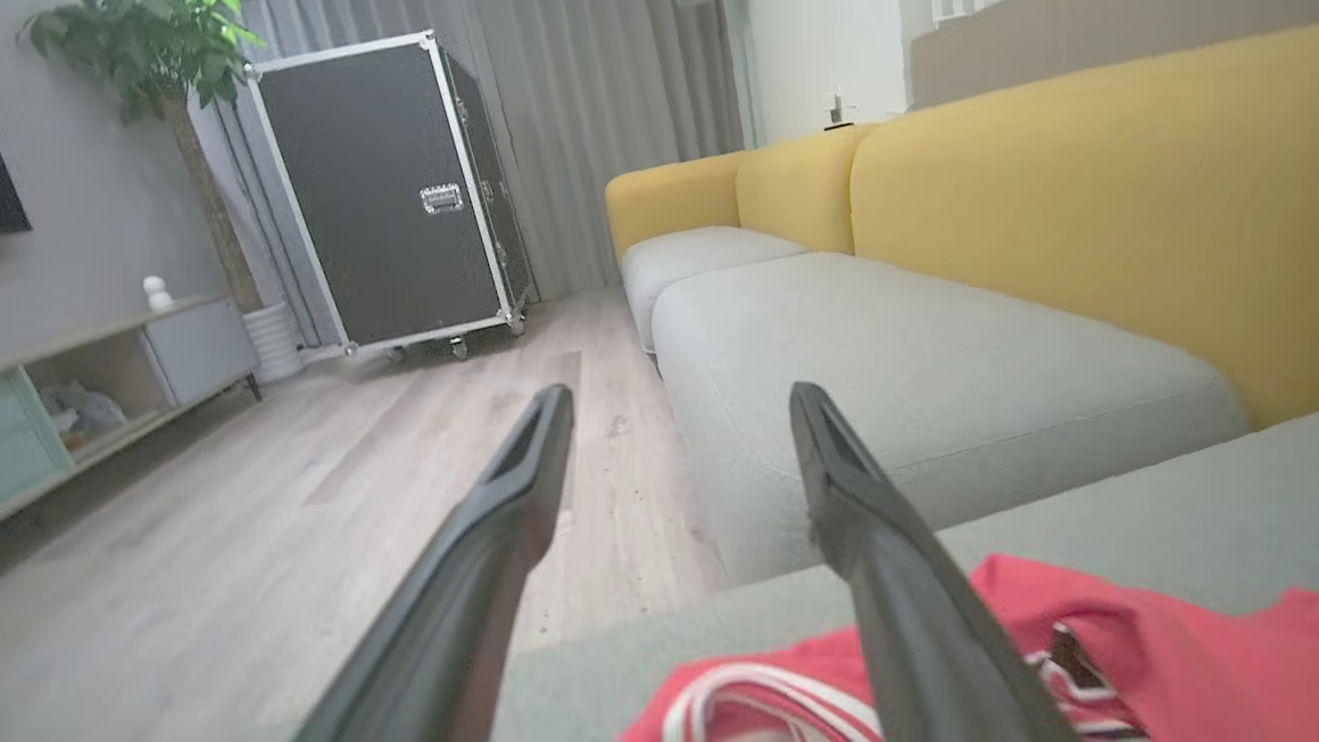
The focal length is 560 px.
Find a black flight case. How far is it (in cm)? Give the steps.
Position in the image: (393, 197)
Edge pixels: (346, 47), (428, 342)
Apparent span = √((428 - 346)² + (342 - 47)²) = 306 px
Actual span ≈ 116.7 cm
Depth = focal length × actual span / apparent span = 560 × 116.7 / 306 = 213.6 cm
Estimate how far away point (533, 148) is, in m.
3.304
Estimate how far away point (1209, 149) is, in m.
0.612
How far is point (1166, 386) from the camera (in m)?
0.575
